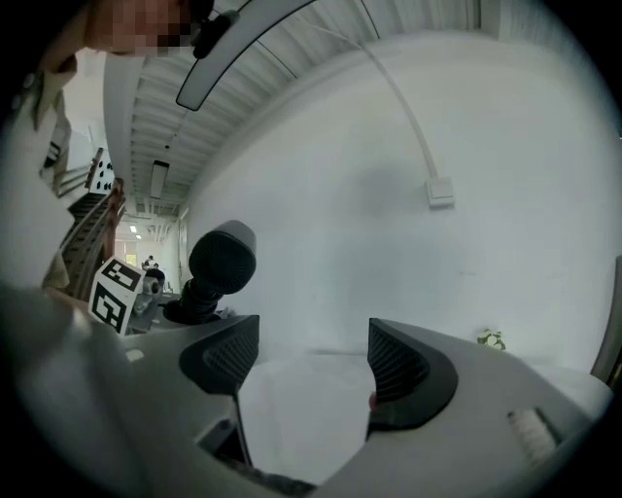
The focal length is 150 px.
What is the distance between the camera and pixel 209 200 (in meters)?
1.435

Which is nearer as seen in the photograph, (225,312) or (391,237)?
(391,237)

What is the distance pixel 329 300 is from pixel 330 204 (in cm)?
41.2

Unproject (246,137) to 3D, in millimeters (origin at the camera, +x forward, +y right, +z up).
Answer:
(1079, -604, 972)

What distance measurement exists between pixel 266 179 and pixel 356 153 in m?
0.570

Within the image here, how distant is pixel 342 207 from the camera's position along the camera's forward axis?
58.8cm

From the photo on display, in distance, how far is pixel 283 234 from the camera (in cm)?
76.5

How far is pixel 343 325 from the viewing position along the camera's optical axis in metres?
0.570

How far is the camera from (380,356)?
0.215 ft

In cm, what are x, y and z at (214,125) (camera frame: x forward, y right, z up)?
(115.5, -108.5, 131.0)

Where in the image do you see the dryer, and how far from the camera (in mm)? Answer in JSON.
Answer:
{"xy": [221, 262], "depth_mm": 137}

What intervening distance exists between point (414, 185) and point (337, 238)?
35.4 centimetres

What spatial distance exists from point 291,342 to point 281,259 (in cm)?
46.8

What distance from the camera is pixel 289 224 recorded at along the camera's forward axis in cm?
74.5

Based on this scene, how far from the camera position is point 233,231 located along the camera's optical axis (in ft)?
0.474

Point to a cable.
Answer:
(428, 158)

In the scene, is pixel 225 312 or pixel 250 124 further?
pixel 250 124

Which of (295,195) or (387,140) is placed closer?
(387,140)

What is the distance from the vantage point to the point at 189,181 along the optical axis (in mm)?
2011
